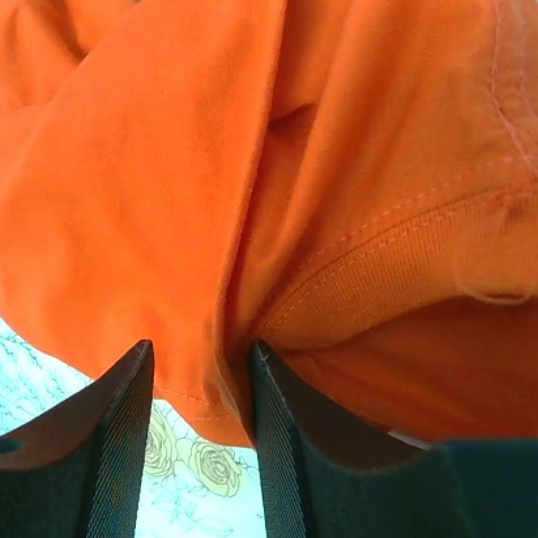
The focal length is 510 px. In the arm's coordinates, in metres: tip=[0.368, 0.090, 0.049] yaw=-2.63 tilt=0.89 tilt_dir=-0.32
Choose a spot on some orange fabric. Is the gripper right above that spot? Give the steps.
Orange fabric: pixel (331, 161)
Going straight down, the gripper lands at: (205, 347)
Error right in the image ≈ 0.030 m
Error up in the image ≈ 0.053 m
Image right, in the arm's axes = (cos(yaw), sin(yaw)) = (cos(-2.63), sin(-2.63)) = (-0.872, -0.490)
Image up, in the arm's axes = (-sin(yaw), cos(yaw)) = (0.490, -0.872)
Move = error right * image right + error up * image up = 0.030 * (-0.872, -0.490) + 0.053 * (0.490, -0.872) = (0.000, -0.061) m
New position = tip + move = (0.368, 0.090) + (0.000, -0.061) = (0.368, 0.029) m
Distance to move = sqrt(0.000^2 + (-0.061)^2) = 0.061 m
Lined up (within 0.02 m)? 0.061 >= 0.02, so no
